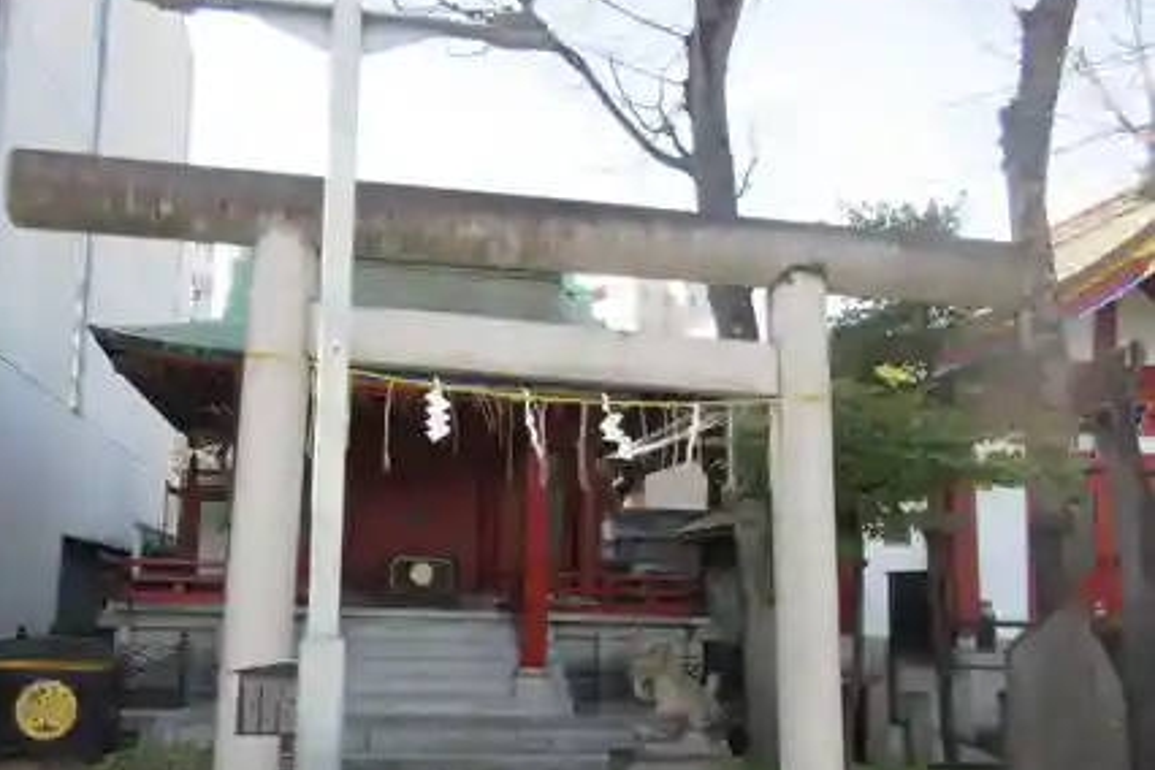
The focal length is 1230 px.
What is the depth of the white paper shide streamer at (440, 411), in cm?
632.8
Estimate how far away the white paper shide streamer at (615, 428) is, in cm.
718.0
